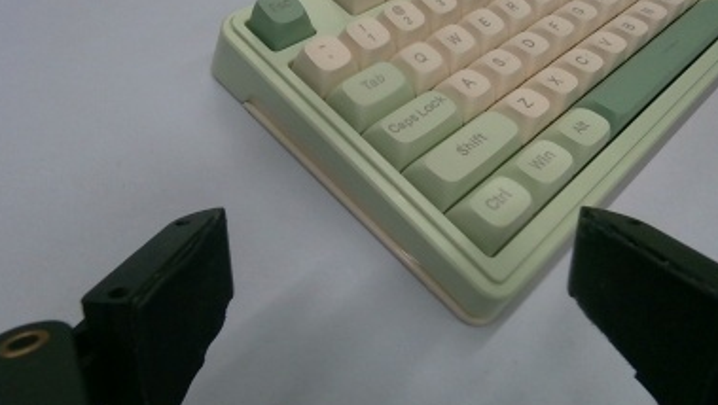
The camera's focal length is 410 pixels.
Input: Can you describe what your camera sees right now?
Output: I see part of a green and cream keyboard on a pale surface, with the dark jaws of a gripper at the lower left and right edges.
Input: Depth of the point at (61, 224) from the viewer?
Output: 5.4 inches
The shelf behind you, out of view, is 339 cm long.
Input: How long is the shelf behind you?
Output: The shelf behind me is 339 cm long.
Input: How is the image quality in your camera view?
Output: Slightly soft and grainy, with dim lighting.
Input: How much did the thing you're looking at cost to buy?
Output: I can't tell its price from the photo.
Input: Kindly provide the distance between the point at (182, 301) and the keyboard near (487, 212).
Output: 3.3 inches
